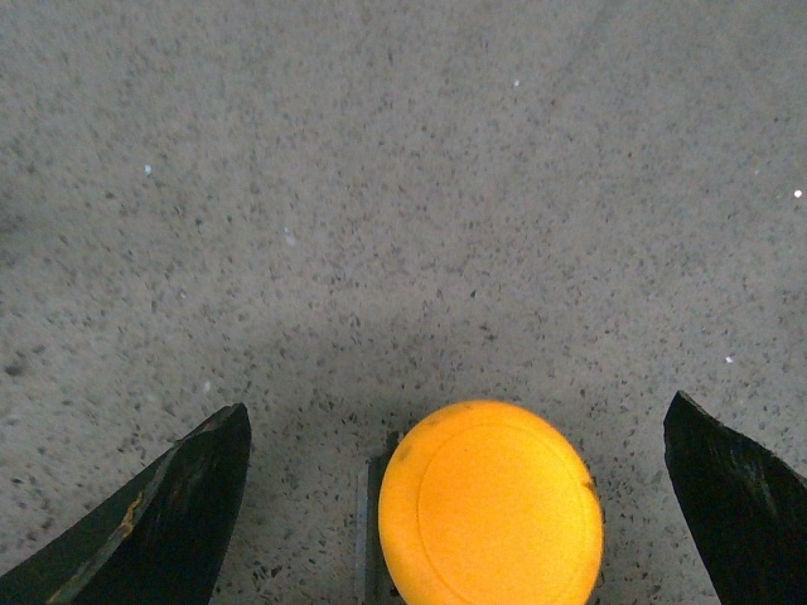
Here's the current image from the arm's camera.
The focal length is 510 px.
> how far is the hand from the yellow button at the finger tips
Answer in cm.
About 3 cm from the yellow button.
